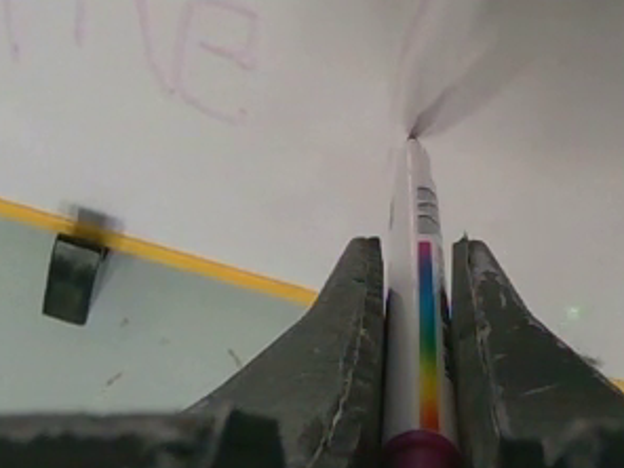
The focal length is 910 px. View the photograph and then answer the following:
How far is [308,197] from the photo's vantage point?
247 mm

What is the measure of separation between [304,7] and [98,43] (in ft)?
0.173

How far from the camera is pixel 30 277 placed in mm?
293

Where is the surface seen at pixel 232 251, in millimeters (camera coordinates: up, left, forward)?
(-5, 22, 268)

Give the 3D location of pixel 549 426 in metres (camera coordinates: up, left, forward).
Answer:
(-0.016, -0.020, 0.076)

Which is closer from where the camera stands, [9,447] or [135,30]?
[9,447]

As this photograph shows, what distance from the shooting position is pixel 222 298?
0.296 metres

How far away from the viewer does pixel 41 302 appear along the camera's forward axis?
293 mm

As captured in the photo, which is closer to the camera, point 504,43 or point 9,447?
point 9,447

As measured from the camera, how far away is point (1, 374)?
0.292 meters

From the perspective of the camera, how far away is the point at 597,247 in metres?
0.243

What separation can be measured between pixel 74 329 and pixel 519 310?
209mm

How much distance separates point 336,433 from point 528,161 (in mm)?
161

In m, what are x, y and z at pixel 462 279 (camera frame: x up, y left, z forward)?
(-0.006, -0.021, 0.122)

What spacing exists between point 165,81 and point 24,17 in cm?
3.5

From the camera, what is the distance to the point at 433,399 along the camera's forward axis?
99 mm

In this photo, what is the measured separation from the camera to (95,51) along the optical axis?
0.225m

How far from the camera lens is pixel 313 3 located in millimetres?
204

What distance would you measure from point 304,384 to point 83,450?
0.055 meters

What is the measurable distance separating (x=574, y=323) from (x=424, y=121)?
8.6 centimetres
